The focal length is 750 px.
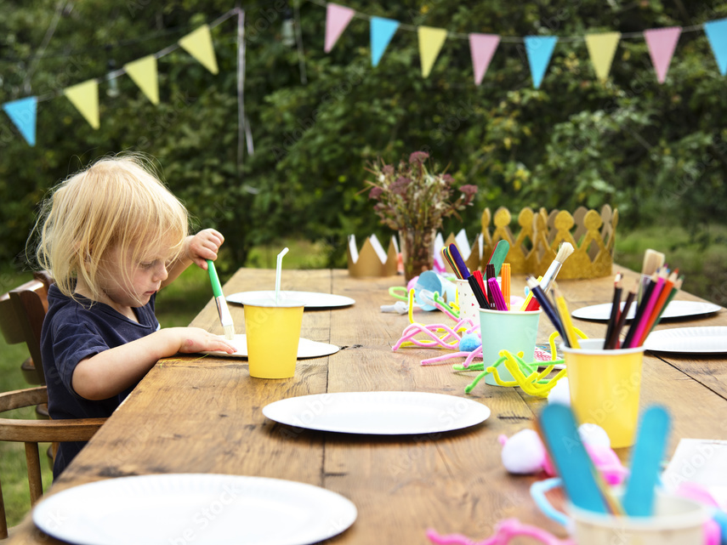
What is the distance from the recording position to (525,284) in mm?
2102

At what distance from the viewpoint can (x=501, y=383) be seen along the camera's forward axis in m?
1.04

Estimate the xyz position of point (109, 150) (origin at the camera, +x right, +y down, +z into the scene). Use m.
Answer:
(-2.15, -1.03, 6.35)

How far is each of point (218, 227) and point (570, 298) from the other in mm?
3931

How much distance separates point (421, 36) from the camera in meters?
3.84

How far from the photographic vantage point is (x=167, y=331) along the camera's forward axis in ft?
4.06

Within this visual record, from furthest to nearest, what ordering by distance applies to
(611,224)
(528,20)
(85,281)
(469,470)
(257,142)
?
(257,142) > (528,20) > (611,224) > (85,281) > (469,470)

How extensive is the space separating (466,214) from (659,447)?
14.1 ft

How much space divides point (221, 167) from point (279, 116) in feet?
2.15

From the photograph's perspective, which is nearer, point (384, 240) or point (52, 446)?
point (52, 446)

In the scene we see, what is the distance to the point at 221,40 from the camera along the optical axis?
5.39 m

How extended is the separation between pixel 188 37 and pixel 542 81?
2170 mm

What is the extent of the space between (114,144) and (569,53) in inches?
158

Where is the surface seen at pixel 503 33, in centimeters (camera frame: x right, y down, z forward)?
(89, -152, 475)

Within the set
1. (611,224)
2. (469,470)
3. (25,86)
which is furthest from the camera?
(25,86)

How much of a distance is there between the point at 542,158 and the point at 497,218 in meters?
2.57

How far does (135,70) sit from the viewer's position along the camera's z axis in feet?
12.8

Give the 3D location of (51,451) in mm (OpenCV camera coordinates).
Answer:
(-678, 390, 1634)

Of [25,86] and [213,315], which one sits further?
[25,86]

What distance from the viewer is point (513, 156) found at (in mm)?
4578

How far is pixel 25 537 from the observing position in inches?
23.8

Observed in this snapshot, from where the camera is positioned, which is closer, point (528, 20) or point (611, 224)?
point (611, 224)

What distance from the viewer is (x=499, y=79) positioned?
473 centimetres
